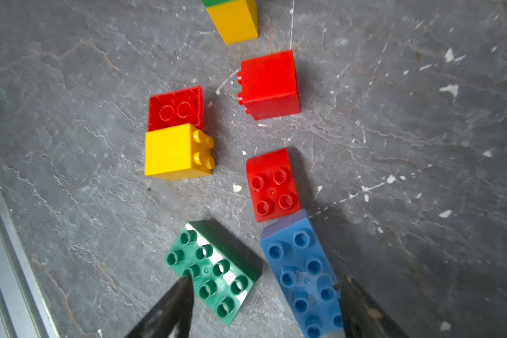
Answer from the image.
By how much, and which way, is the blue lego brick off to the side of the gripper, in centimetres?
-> 1.5 centimeters to the right
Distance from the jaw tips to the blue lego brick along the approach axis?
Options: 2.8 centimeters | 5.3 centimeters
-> 2.8 centimeters
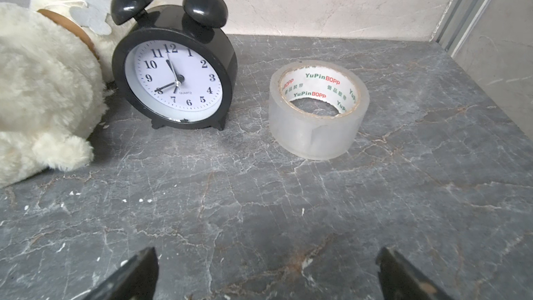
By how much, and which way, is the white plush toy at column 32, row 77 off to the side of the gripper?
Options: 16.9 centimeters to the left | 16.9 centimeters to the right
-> 16.9 centimeters to the left
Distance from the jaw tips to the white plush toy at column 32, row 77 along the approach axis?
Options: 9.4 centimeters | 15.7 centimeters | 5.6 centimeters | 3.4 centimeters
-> 9.4 centimeters
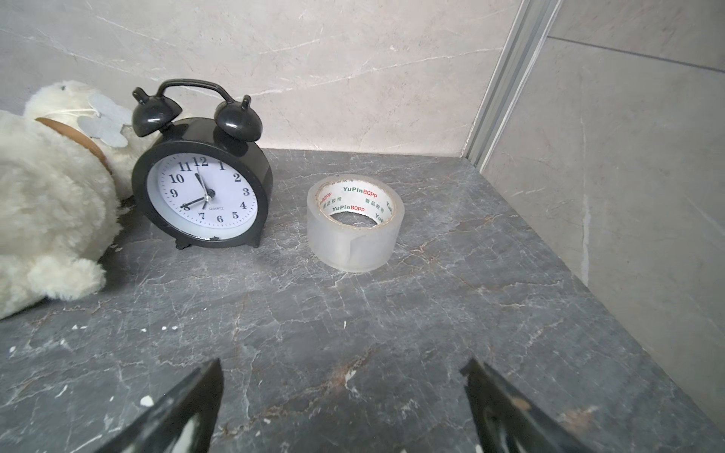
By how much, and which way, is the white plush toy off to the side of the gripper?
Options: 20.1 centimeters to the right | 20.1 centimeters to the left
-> 20.1 centimeters to the left
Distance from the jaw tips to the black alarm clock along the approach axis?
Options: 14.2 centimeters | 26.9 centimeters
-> 14.2 centimeters
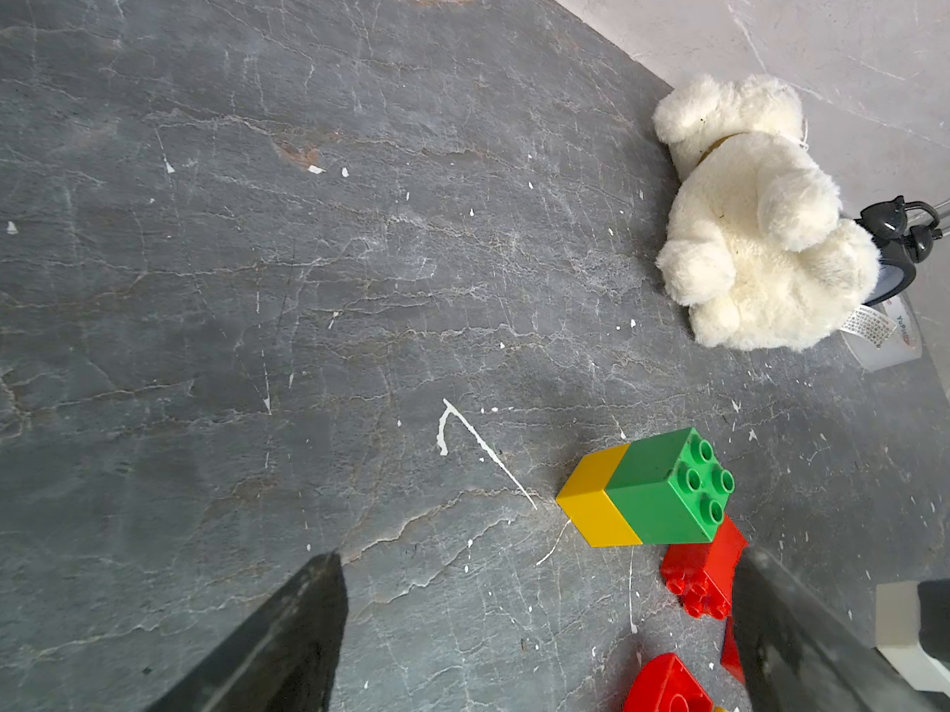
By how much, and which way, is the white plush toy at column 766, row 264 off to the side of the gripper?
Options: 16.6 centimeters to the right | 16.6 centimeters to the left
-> 16.6 centimeters to the right
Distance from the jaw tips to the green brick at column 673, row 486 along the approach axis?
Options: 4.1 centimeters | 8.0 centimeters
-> 8.0 centimeters
